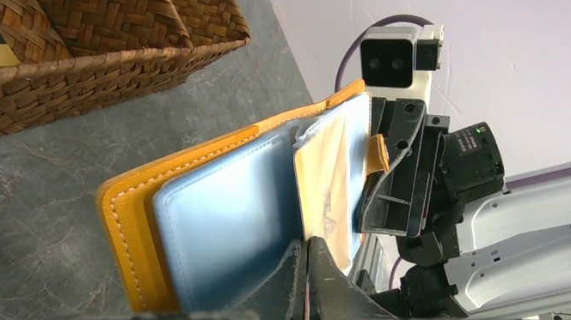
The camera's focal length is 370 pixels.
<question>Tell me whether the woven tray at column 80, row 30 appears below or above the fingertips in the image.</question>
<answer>Above</answer>
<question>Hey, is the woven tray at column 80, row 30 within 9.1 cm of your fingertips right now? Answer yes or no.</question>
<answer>No</answer>
